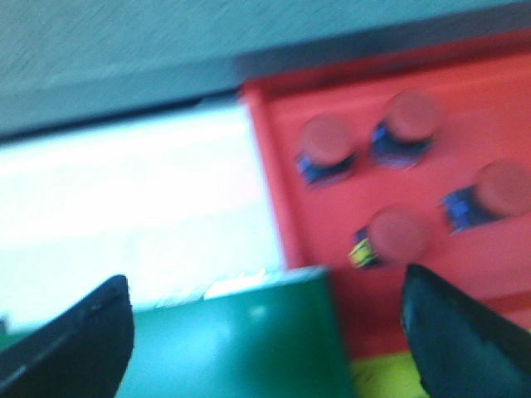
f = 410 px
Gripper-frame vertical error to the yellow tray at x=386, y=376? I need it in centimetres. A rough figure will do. Go 16 centimetres down.
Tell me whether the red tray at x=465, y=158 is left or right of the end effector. I'd say right.
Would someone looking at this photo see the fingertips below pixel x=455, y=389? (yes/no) No.
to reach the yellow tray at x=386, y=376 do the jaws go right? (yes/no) yes
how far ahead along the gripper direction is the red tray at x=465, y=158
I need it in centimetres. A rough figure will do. 24 centimetres forward.
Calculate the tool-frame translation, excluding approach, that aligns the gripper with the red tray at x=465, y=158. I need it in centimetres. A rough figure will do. Move the gripper 17 centimetres right and 3 centimetres down.
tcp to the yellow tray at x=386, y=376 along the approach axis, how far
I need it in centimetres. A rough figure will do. Close to 14 centimetres.
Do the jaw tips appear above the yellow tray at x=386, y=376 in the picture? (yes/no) Yes.
